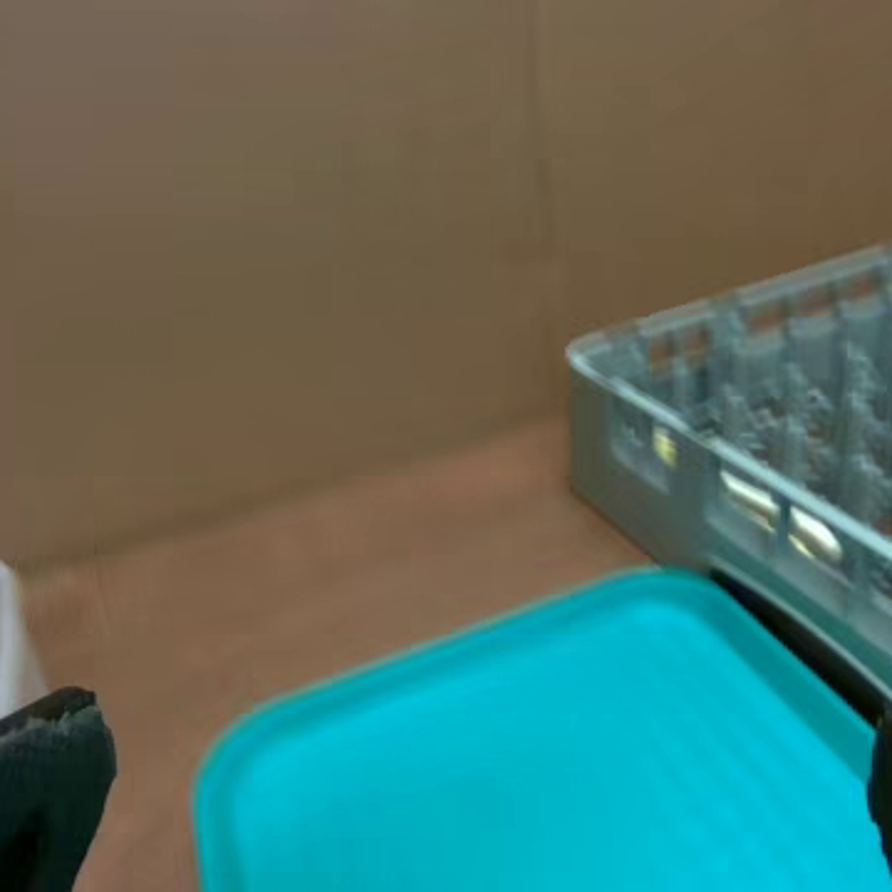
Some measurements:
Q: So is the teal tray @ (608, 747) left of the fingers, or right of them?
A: right
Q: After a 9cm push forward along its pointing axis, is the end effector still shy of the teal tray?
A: yep
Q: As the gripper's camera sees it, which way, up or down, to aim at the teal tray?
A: down
